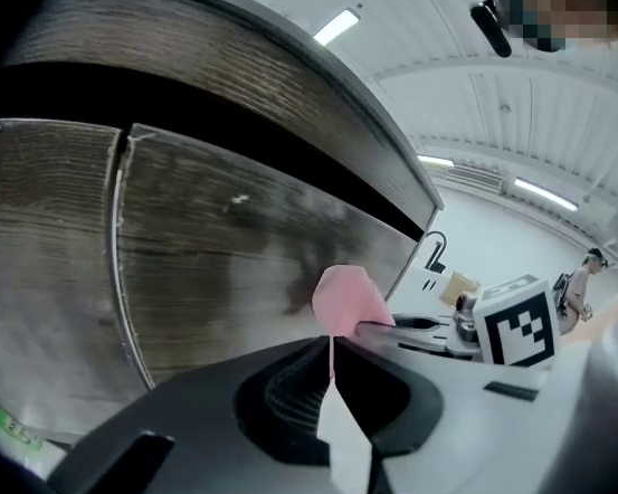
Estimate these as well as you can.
Prompt: Compute the depth of the spot at pixel x=390, y=164 in camera coordinates.
Response: 151 millimetres

Prompt: depth of the spot at pixel x=479, y=246
Response: 2739 millimetres

Prompt: The spot at pixel x=317, y=210 and the spot at pixel x=436, y=181: which of them is farther from the lens?
Response: the spot at pixel x=436, y=181

Prompt: Distance of the spot at pixel x=301, y=316 from camera < 100 millimetres? Answer yes or no.
Response: no

